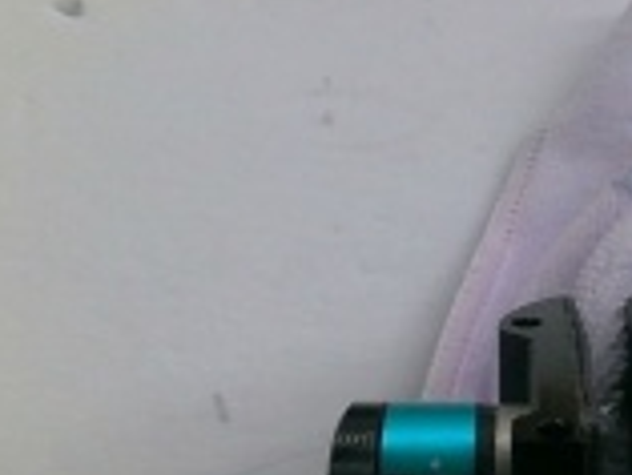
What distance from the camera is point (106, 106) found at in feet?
0.60

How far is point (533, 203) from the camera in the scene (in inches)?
6.66

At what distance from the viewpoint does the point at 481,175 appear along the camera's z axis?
182mm

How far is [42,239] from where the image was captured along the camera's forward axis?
0.16 meters

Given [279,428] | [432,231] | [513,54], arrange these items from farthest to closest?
1. [513,54]
2. [432,231]
3. [279,428]

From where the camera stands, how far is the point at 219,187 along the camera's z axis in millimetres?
173

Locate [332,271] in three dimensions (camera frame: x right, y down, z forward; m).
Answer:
(0.003, 0.006, 0.161)

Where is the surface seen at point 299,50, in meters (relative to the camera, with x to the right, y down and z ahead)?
(-0.002, -0.041, 0.202)

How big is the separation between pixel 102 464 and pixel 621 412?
0.251ft

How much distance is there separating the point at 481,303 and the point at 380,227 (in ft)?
0.09

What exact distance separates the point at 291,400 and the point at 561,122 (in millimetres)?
86

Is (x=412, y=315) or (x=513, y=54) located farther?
(x=513, y=54)

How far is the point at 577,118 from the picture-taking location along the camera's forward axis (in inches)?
7.13

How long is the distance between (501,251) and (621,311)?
0.160ft

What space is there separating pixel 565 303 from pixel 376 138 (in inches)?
3.35

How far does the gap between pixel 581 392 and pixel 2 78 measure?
0.459 ft

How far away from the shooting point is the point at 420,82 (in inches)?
7.88

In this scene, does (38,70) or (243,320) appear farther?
(38,70)

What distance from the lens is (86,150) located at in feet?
0.58

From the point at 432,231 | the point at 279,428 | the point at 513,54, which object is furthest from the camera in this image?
the point at 513,54

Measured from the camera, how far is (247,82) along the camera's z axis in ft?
0.63

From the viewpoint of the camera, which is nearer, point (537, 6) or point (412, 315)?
point (412, 315)

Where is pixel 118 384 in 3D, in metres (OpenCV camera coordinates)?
(-0.029, 0.023, 0.143)
